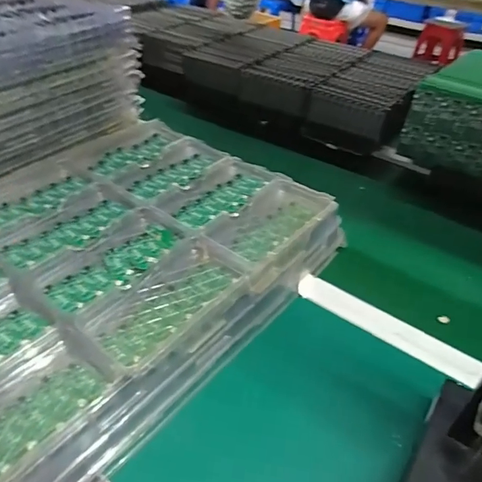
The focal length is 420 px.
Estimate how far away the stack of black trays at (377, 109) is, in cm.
95.5
